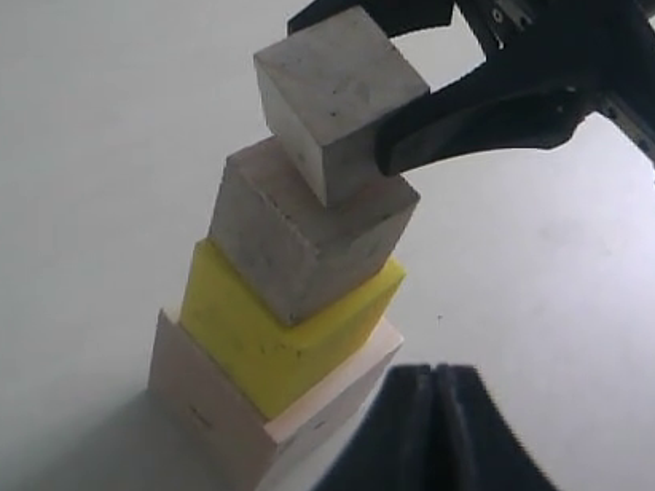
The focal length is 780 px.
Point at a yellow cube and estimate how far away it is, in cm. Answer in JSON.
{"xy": [273, 361], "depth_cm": 29.9}
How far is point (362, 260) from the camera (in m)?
0.288
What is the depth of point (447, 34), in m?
0.662
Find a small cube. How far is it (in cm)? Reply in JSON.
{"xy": [337, 75], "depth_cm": 23.0}
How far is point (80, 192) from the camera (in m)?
0.454
